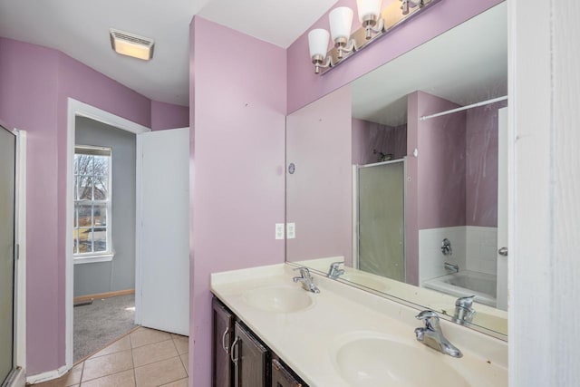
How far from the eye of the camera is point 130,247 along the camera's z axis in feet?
12.3

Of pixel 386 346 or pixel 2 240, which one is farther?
pixel 2 240

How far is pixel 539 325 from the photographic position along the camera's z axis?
326 millimetres

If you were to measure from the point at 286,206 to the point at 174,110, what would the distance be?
84.2 inches

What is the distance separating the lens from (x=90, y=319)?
295 centimetres

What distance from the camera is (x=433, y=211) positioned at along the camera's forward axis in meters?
1.17

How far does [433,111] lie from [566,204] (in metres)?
0.97

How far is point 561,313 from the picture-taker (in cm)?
31

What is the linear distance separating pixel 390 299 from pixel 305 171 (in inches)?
38.3

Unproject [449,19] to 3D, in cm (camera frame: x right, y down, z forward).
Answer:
(60, -66, 104)

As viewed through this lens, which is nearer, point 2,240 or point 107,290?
point 2,240

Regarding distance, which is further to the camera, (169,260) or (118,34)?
(169,260)

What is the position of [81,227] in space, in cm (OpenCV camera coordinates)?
(-271, 45, 357)

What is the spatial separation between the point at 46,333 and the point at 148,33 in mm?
2251

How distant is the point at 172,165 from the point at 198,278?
138 centimetres

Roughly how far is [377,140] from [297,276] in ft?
3.22

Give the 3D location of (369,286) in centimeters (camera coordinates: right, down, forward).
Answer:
(40, 47, 138)

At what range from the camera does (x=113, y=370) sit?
2102 millimetres

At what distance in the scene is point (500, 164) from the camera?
921mm

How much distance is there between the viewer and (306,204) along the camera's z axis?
6.23 ft

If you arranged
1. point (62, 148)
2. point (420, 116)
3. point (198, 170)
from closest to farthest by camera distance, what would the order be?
point (420, 116) → point (198, 170) → point (62, 148)

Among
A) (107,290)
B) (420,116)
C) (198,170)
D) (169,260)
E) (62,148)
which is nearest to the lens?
(420,116)

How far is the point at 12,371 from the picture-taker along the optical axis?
6.01ft
